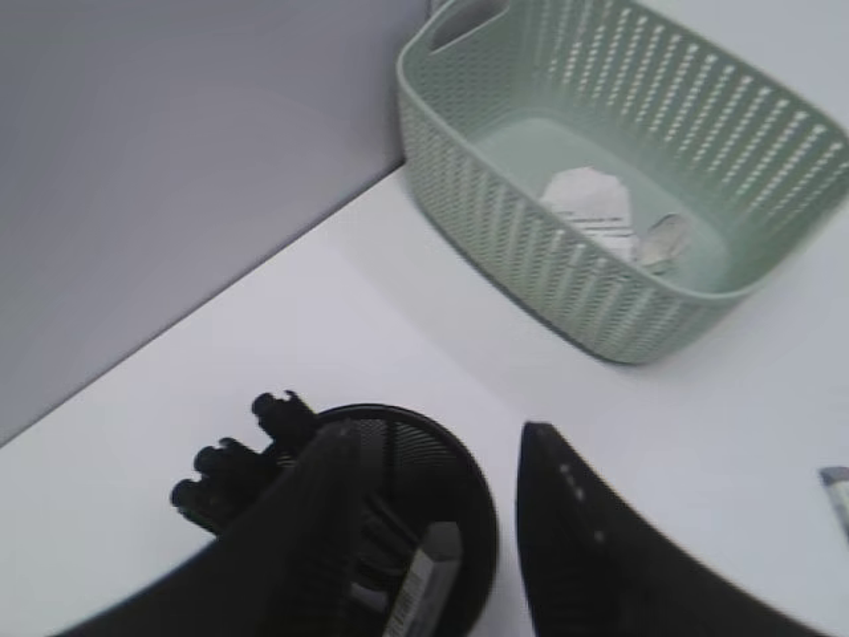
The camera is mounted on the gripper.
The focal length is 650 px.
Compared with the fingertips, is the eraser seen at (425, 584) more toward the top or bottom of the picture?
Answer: Bottom
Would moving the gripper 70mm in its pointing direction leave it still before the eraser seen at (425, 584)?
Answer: No
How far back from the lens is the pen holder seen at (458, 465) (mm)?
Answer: Around 208mm
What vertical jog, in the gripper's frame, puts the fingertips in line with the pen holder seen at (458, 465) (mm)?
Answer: 49mm down
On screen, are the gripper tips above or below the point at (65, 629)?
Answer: Above
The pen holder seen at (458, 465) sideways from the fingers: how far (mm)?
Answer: 7mm right
